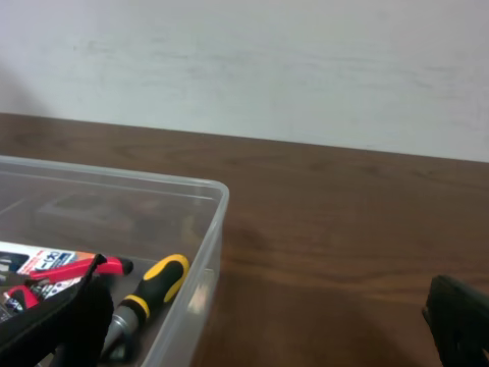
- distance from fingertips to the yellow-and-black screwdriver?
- 21.2 centimetres
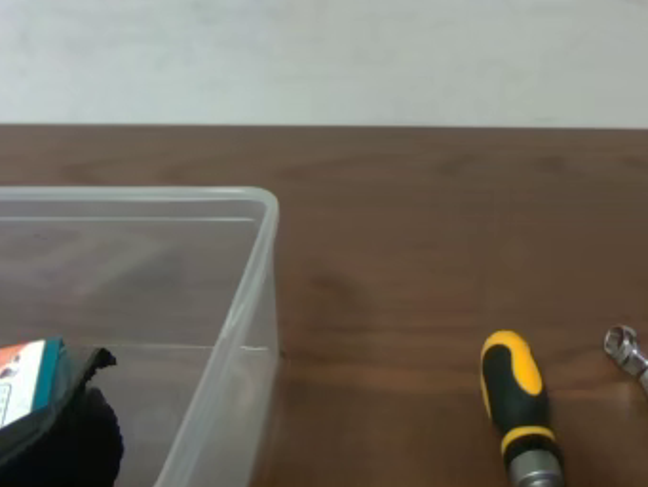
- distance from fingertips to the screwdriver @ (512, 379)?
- 20.5 centimetres
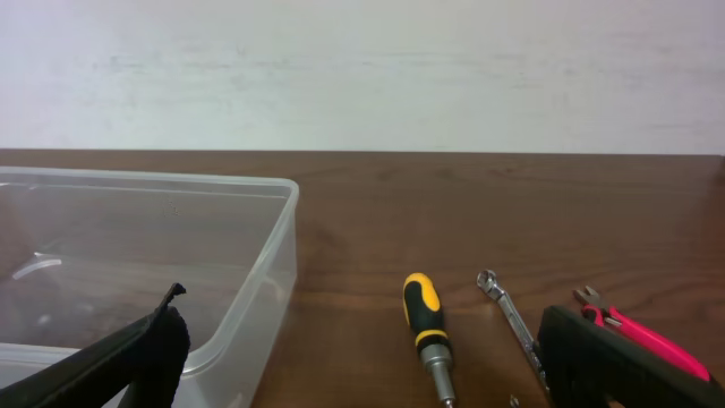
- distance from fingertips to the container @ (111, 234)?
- 33.1 centimetres
